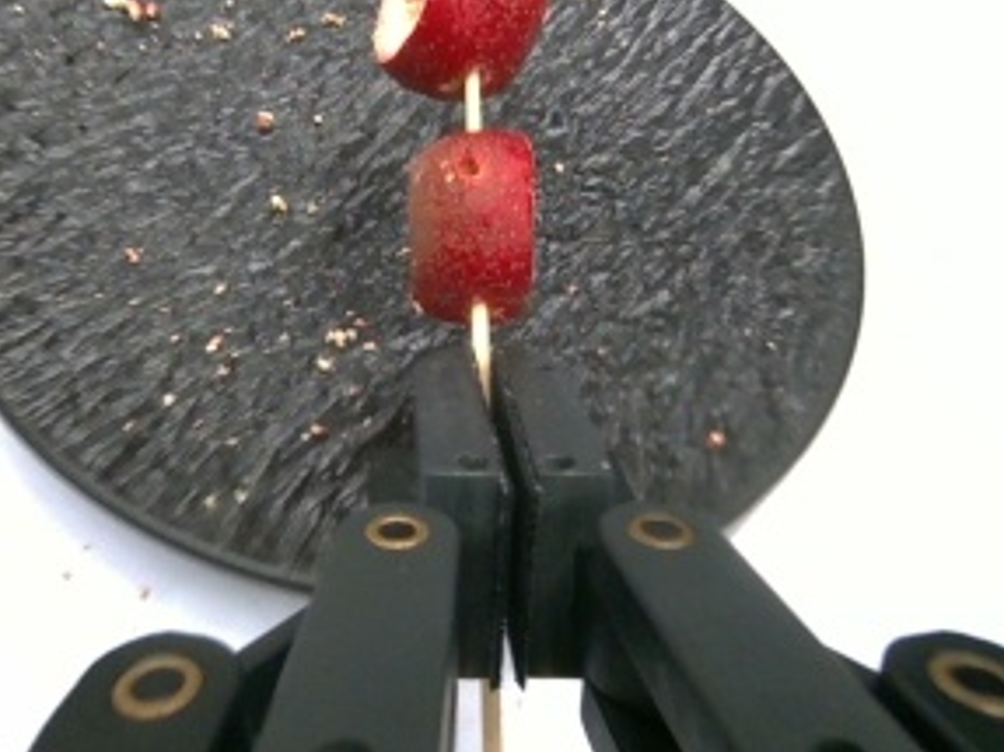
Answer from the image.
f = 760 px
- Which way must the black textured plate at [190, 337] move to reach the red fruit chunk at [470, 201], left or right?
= right
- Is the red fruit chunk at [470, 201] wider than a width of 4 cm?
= nope
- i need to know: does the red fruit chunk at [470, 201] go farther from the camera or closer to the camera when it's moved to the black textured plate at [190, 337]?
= farther
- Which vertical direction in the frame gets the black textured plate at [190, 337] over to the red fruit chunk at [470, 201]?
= up
